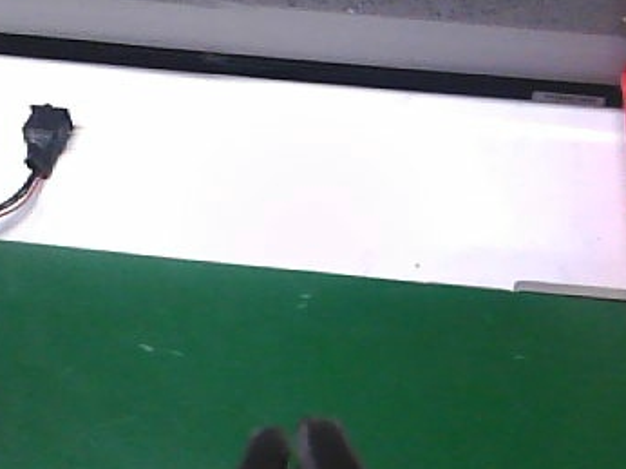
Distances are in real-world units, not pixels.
Query: How distant is the point at (541, 386) from the point at (37, 392)?
Result: Somewhere around 17.4 cm.
Query: Distance, the point at (142, 283) to the point at (161, 176)?
Result: They're about 13.2 cm apart.
Query: Can you tell if the point at (156, 113) is more than 100 cm away from the camera?
Result: No.
Query: How far from the point at (156, 113) is the point at (406, 323)?
Result: My estimate is 22.0 cm.
